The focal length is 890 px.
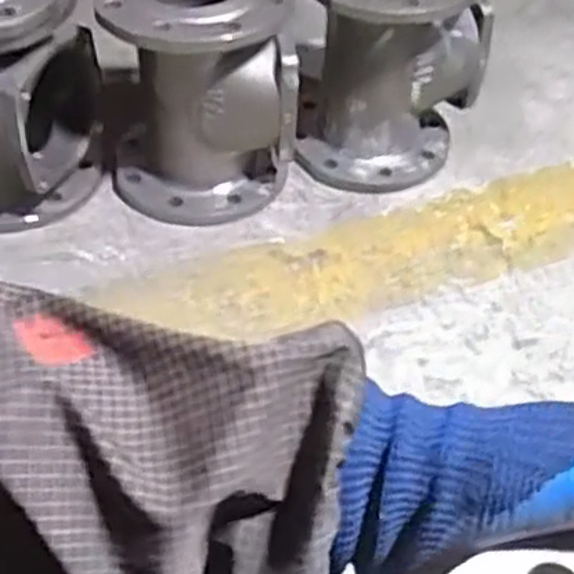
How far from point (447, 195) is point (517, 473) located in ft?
2.806

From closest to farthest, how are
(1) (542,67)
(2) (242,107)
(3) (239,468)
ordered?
(3) (239,468), (2) (242,107), (1) (542,67)

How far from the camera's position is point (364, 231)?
1.028 metres

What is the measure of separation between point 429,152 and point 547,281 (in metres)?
0.225

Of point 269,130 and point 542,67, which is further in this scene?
point 542,67

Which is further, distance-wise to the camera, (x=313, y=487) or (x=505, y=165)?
(x=505, y=165)

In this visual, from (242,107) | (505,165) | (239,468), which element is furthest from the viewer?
(505,165)

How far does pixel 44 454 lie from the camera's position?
0.780ft

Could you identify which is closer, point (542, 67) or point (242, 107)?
point (242, 107)

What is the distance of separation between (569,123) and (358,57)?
339 millimetres

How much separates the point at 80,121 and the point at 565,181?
0.582 metres

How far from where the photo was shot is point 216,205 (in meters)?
1.039

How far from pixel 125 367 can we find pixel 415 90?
826 millimetres

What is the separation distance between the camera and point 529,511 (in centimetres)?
24.5

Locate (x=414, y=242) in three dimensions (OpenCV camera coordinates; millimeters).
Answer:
(143, -50, 1005)

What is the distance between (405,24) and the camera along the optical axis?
37.36 inches

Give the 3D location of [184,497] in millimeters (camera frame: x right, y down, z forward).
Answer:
(-27, 56, 236)

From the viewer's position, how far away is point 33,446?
9.28 inches

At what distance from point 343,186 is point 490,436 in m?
0.824

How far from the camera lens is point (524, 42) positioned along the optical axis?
128.6cm

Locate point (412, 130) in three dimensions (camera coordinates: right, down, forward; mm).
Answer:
(154, -191, 1094)

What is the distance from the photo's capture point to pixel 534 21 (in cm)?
131.2

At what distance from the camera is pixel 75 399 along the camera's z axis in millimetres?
241
